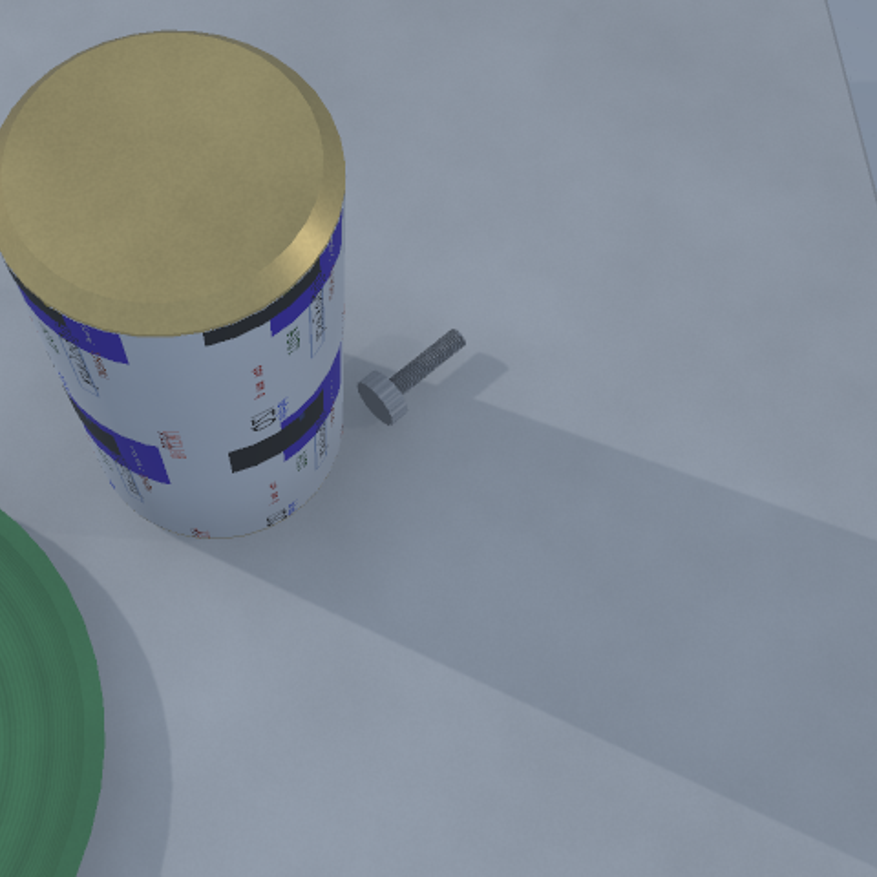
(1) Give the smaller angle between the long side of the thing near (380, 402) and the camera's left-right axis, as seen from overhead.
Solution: 43 deg.
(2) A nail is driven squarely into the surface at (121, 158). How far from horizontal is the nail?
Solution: 90 deg.
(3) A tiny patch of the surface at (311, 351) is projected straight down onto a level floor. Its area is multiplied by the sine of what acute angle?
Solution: 0 deg.
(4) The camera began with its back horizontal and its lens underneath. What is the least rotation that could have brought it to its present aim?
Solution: 23 deg.
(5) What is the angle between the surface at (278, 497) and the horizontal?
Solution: 90 deg.
